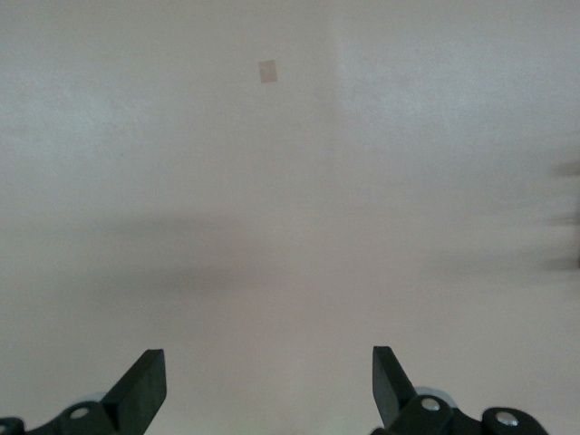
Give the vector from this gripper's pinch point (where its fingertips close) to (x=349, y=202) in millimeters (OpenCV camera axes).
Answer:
(97, -91, 378)

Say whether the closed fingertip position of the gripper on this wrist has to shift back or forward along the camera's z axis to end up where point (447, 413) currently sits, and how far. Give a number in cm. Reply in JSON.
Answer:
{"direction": "back", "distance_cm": 6.4}

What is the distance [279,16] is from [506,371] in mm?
675

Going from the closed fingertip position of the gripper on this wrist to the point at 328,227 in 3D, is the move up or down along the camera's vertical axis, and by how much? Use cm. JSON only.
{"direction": "up", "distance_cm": 5.4}

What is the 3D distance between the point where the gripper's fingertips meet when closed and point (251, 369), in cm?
47.8

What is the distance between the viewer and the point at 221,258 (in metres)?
0.560

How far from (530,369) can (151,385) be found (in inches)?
26.69

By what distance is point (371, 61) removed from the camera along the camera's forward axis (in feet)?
1.646

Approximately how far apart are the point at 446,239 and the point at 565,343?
282 millimetres

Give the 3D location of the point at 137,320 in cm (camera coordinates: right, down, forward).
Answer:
(-25.9, 16.5, 58.2)

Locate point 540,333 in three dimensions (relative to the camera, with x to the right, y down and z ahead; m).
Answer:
(0.415, 0.188, 0.583)

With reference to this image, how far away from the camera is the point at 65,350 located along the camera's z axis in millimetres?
593

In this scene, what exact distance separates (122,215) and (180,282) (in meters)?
0.139

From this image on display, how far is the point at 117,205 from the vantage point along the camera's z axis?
1.785 feet

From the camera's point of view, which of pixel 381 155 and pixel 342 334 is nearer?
pixel 381 155

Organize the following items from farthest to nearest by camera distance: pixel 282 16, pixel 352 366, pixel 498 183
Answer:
pixel 352 366
pixel 498 183
pixel 282 16

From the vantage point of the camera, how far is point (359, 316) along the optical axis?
0.578 meters

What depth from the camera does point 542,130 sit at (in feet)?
1.703

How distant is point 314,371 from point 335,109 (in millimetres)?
429

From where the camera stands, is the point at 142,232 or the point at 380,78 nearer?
the point at 380,78

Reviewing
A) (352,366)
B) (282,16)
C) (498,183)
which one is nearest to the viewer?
(282,16)

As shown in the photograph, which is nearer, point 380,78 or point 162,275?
point 380,78

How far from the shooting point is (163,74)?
0.506m

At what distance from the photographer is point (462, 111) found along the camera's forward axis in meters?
0.515

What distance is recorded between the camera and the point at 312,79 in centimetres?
50.7

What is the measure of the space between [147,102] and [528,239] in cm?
62.4

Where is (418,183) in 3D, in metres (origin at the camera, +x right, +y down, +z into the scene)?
(0.192, -0.058, 0.536)
